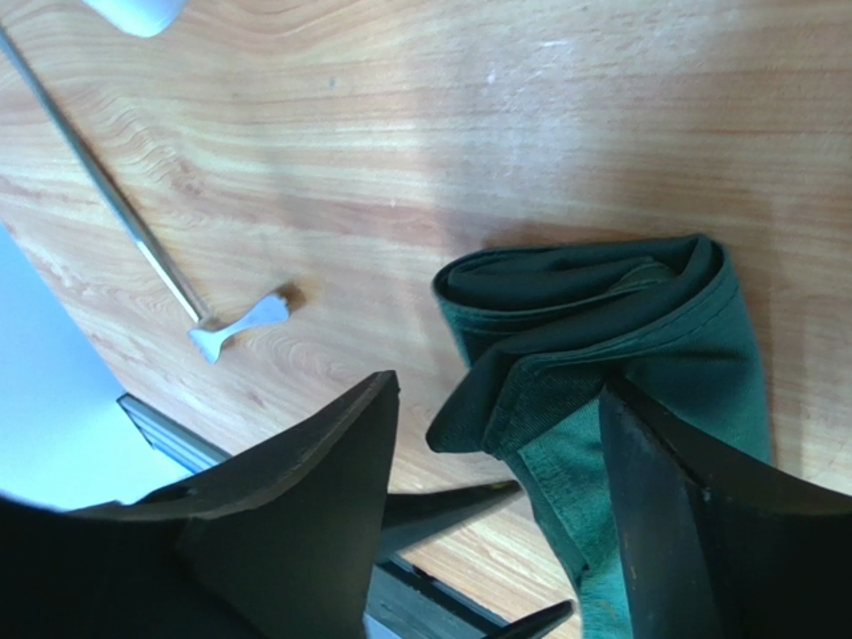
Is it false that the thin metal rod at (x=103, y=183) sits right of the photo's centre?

yes

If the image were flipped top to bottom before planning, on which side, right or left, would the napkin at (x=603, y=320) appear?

right

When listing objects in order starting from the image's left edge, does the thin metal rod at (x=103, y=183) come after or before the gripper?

before

